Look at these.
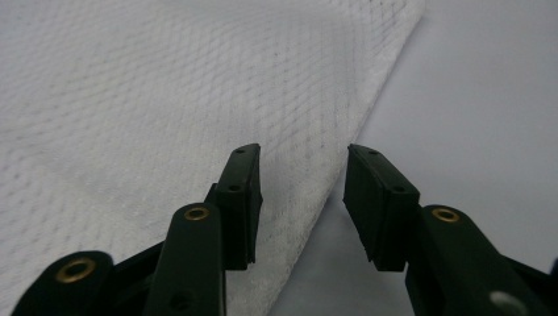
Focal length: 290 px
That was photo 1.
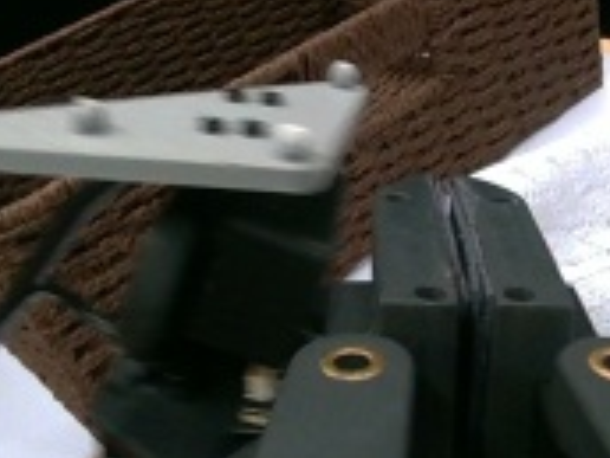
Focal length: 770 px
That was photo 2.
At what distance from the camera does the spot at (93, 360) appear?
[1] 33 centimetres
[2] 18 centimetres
1
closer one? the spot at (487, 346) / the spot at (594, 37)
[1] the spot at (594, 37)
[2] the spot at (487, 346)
2
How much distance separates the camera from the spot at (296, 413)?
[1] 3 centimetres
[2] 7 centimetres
2
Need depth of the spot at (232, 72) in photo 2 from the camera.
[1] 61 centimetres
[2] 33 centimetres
1
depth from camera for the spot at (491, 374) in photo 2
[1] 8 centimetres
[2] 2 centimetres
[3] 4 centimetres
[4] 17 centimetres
1
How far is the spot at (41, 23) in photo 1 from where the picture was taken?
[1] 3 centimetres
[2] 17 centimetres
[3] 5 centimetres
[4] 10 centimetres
2
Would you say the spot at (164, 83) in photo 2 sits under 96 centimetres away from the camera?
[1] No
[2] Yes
2
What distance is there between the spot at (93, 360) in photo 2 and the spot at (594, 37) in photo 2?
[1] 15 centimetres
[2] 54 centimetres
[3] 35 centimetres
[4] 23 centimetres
3
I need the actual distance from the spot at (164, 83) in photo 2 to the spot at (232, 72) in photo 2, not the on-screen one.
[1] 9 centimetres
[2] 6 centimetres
2
